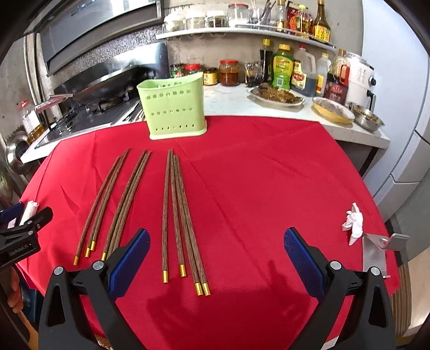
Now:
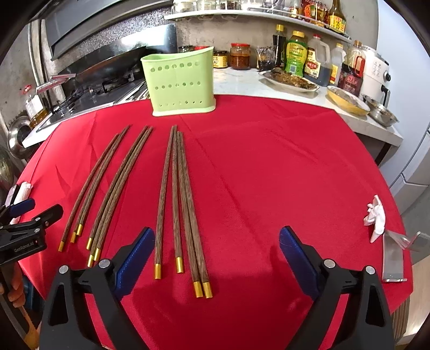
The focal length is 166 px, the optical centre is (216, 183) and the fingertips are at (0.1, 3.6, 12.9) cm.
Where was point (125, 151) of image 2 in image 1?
[127, 174]
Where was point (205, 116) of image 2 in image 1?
[197, 139]
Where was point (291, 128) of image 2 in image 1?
[277, 146]
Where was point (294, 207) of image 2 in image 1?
[278, 220]
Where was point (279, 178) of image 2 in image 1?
[264, 195]
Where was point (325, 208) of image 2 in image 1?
[305, 218]
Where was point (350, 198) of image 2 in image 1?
[329, 207]
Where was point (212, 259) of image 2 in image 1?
[210, 267]
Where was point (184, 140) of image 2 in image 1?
[180, 164]
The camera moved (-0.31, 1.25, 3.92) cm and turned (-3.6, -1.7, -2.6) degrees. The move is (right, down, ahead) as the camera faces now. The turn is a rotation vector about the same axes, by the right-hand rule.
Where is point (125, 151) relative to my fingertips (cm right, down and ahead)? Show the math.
Match in image 1: (127, 174)
Lens distortion: too large to triangulate
Depth: about 25.7 cm
Right of the camera: about -16.2 cm
Down from the camera: about -5.7 cm
From the fingertips = (right, down, depth) - fingertips = (-16.2, -5.7, 25.7) - (0.1, 3.6, 12.9) = (-16.3, -9.3, 12.8) cm
Is that point where the fingertips would close? no
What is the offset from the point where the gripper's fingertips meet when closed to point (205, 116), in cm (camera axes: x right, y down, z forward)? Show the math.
Match in image 1: (197, 139)
Lens distortion: too large to triangulate
Depth: about 31.4 cm
Right of the camera: about -2.4 cm
Down from the camera: about -13.5 cm
From the fingertips = (right, down, depth) - fingertips = (-2.4, -13.5, 31.4) - (0.1, 3.6, 12.9) = (-2.5, -17.1, 18.5) cm
Is that point where the fingertips would close? no
